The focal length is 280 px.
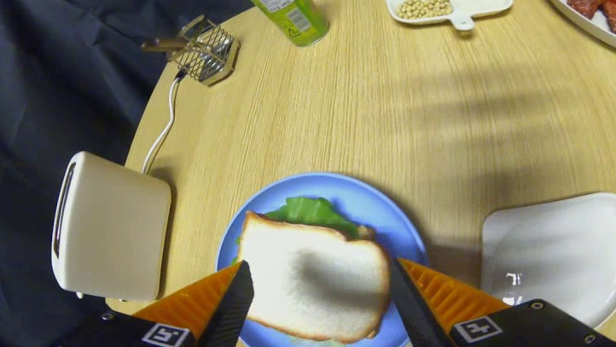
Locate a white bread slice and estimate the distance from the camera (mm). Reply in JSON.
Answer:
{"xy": [315, 279], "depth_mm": 204}

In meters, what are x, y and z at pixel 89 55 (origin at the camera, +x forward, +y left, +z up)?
(0.667, 0.777, 0.448)

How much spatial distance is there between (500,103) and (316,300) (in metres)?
0.244

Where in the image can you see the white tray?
(562, 253)

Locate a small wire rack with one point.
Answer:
(201, 49)

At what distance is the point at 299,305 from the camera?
20.4 centimetres

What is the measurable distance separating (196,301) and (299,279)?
0.391 feet

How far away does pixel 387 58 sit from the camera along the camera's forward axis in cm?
28.0

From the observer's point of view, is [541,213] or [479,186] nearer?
[541,213]

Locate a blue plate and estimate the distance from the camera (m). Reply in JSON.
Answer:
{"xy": [366, 202], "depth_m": 0.218}

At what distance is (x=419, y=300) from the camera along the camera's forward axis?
100 mm

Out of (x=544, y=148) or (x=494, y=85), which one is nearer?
(x=544, y=148)

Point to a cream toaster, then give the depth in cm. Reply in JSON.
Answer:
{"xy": [110, 227], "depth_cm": 29.5}

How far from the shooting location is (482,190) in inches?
7.55

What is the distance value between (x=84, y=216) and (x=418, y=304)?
0.363 metres

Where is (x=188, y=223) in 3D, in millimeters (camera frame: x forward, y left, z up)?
(362, 166, -82)

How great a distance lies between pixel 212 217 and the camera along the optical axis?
1.119 feet

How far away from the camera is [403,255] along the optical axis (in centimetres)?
19.2

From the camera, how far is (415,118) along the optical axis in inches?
9.54

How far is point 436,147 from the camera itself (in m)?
0.224

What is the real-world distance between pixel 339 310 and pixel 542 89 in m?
0.275

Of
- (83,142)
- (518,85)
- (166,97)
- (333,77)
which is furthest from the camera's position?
(83,142)
